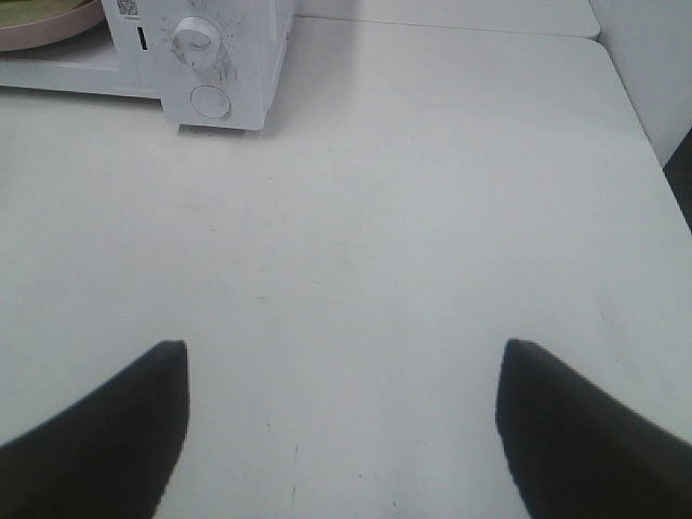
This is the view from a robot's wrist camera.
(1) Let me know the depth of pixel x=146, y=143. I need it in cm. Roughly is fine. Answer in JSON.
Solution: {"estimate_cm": 52}
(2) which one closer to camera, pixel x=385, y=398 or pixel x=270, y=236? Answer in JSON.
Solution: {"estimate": "pixel x=385, y=398"}
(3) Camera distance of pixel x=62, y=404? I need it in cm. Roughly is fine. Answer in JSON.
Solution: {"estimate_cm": 36}
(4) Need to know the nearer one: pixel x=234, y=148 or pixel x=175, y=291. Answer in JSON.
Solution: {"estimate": "pixel x=175, y=291"}
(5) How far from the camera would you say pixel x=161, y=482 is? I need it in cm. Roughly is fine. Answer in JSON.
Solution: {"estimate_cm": 10}
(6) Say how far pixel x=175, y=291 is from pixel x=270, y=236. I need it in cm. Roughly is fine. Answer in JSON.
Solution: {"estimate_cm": 9}
